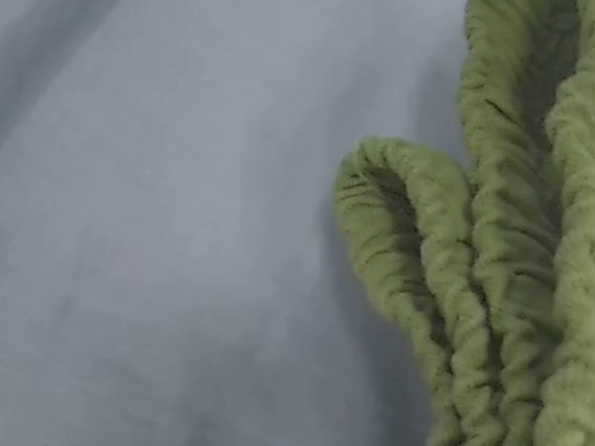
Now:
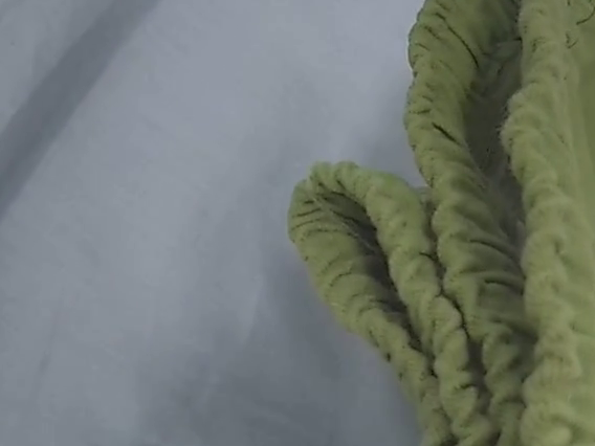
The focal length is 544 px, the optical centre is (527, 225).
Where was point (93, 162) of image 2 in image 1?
[138, 60]
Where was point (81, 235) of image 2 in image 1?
[119, 145]
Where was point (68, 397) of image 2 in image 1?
[94, 350]
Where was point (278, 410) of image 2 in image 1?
[347, 375]
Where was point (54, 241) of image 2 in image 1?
[85, 149]
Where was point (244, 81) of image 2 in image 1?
out of view
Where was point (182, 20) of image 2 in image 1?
out of view
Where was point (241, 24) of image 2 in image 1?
out of view
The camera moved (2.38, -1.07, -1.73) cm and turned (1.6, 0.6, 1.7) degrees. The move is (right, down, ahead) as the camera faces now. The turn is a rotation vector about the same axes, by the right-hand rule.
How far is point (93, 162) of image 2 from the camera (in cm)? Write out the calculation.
Match in image 1: (138, 60)
Lens distortion: too large to triangulate
Estimated depth ≈ 9.5 cm
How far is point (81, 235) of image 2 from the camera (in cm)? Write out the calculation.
Match in image 1: (119, 145)
Lens distortion: too large to triangulate
Estimated depth ≈ 9.0 cm
